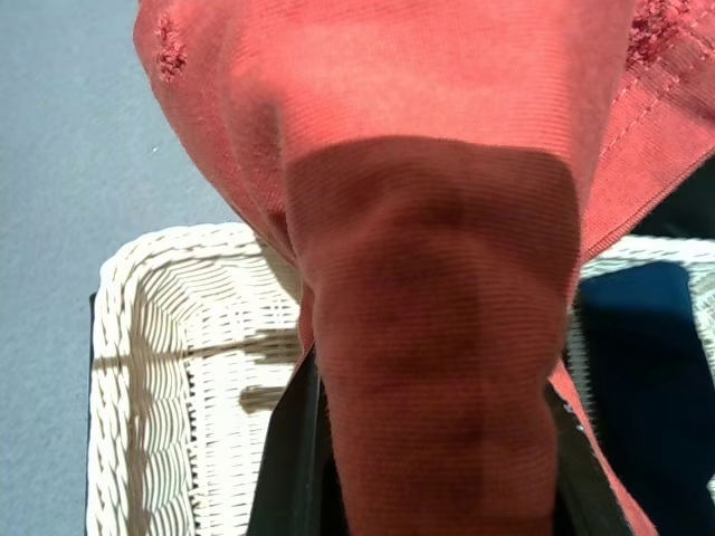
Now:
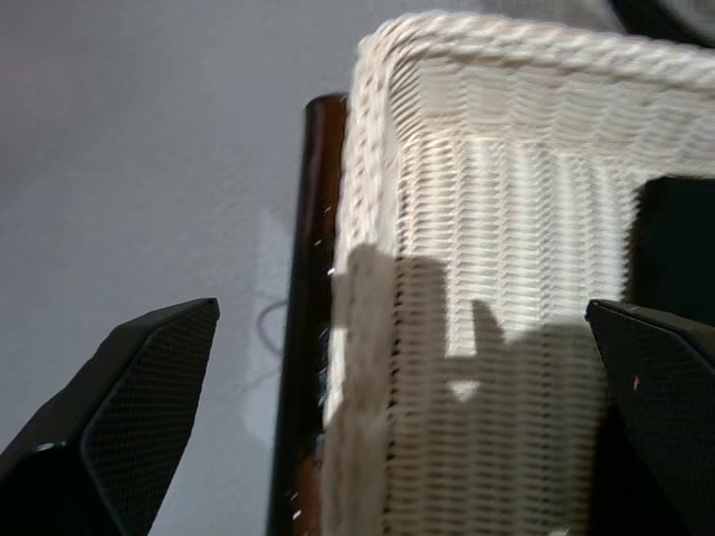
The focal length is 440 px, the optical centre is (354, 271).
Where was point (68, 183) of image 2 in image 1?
out of view
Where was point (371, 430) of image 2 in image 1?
out of view
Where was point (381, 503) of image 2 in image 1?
out of view
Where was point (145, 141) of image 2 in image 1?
out of view
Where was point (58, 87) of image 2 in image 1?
out of view
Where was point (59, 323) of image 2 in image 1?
out of view
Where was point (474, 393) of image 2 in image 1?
out of view
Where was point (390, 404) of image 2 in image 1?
out of view
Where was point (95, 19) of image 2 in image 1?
out of view
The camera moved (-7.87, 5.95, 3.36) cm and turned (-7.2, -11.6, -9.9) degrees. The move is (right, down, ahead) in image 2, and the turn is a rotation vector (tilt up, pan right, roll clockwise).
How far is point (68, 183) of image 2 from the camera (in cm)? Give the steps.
Match in image 1: out of view, so can't triangulate
Depth by eye ≈ 67.0 cm
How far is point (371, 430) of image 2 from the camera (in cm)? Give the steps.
Match in image 1: out of view, so can't triangulate
Depth by eye ≈ 20.3 cm
